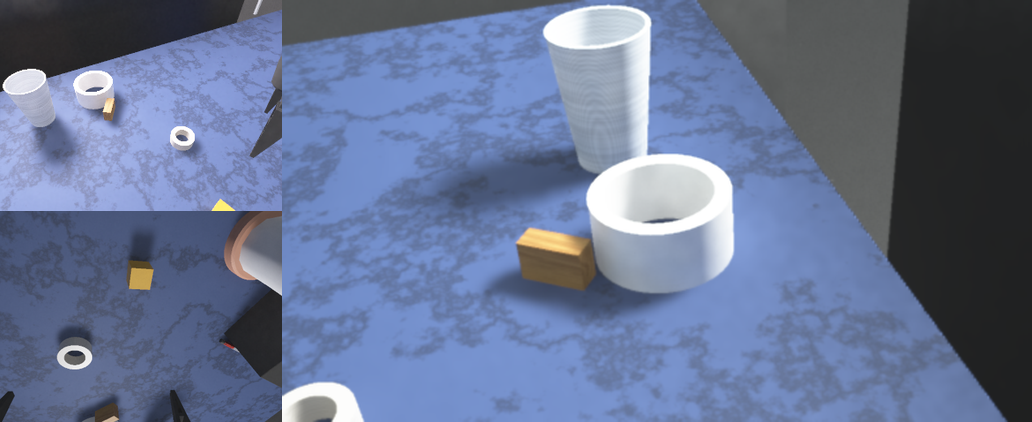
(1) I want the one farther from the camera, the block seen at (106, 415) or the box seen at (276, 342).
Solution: The more distant is the block.
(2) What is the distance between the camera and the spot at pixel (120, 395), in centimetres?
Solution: Approximately 40.6 centimetres.
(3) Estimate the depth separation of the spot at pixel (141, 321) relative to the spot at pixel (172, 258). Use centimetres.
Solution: The spot at pixel (141, 321) is 4.8 centimetres farther back.
